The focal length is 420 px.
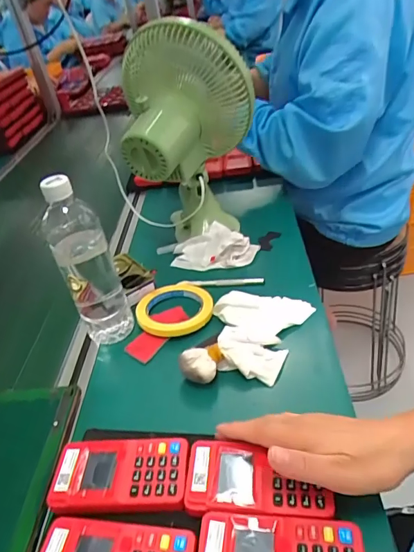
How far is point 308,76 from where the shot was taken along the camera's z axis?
709 millimetres

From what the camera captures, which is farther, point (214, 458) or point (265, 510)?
point (214, 458)

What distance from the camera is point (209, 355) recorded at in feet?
1.548

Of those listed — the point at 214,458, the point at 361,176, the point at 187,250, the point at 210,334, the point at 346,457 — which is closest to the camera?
the point at 346,457

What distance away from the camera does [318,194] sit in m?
0.854

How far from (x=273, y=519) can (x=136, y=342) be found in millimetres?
280

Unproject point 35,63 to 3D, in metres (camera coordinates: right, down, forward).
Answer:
(-0.573, -0.710, 1.389)

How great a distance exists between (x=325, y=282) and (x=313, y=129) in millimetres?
435

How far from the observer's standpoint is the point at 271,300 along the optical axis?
0.547 meters

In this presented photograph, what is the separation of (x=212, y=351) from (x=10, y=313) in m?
0.739

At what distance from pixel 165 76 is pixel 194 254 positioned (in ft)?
0.862

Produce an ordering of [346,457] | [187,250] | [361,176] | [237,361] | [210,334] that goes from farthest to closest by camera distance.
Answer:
[361,176] → [187,250] → [210,334] → [237,361] → [346,457]

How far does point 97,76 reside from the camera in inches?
89.54

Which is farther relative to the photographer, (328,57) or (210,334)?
(328,57)

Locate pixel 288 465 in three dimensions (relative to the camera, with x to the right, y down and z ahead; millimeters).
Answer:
(59, 138, 301)

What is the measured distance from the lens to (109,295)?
1.712 ft

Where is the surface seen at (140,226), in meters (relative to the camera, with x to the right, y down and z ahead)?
(-0.121, -0.090, 0.755)

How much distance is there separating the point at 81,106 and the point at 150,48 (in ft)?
4.195

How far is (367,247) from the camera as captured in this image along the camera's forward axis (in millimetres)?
942

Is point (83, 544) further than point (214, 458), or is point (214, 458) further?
point (214, 458)

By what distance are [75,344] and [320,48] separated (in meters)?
0.662

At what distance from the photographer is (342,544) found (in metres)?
0.305

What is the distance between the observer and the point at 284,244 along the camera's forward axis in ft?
2.202
